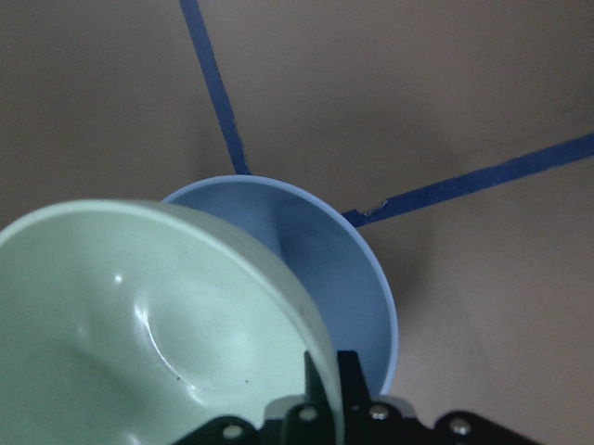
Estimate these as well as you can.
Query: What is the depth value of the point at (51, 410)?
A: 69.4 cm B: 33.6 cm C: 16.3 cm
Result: C
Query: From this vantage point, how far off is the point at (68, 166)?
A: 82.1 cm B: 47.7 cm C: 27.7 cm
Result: C
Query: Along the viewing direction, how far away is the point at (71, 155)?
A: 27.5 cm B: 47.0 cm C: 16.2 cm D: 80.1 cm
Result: A
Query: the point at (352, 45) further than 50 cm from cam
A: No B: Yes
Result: A
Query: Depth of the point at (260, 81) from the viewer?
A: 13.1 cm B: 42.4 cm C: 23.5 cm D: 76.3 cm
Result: C
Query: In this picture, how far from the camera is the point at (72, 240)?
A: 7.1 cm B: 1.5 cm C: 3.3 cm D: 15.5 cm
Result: D
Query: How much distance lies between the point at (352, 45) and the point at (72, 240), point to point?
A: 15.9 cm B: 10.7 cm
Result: A
